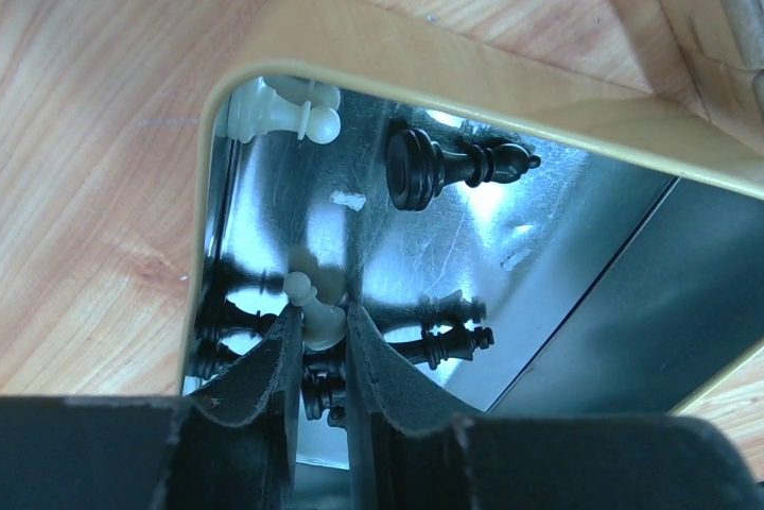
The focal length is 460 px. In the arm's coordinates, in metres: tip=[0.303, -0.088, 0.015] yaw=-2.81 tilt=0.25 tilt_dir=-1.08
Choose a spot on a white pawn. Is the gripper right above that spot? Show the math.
White pawn: pixel (323, 318)
Where the gripper would land: (325, 314)
Gap right in the image: about -0.001 m
Gap up in the image: about 0.003 m
Image right, in the arm's axes = (cos(yaw), sin(yaw)) = (cos(-2.81), sin(-2.81)) = (-0.946, -0.326)
Image up, in the arm's axes = (-sin(yaw), cos(yaw)) = (0.326, -0.946)
Move = gap right * image right + gap up * image up = -0.001 * (-0.946, -0.326) + 0.003 * (0.326, -0.946) = (0.002, -0.003) m
New position = tip + move = (0.303, -0.088) + (0.002, -0.003) = (0.305, -0.091) m
Length of the move = sqrt(0.002^2 + (-0.003)^2) = 0.004 m
Lined up (within 0.02 m)? 0.004 < 0.02, so yes
